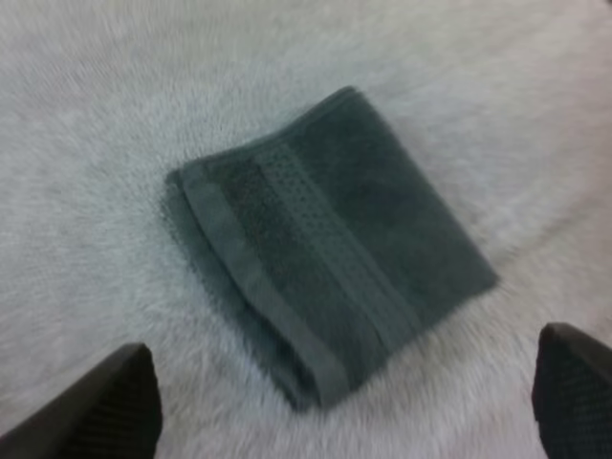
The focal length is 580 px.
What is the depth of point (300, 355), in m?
0.289
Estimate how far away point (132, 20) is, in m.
0.344
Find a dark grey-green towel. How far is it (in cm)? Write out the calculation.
Location: (328, 246)
Opposite edges: (250, 143), (399, 348)
Size in pixels = √((399 - 250)² + (348 - 143)²) = 253 px
True size ≈ 14.0 cm
Depth = focal length × true size / size in pixels = 580 × 14.0 / 253 = 32.1 cm
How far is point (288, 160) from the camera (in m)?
0.331
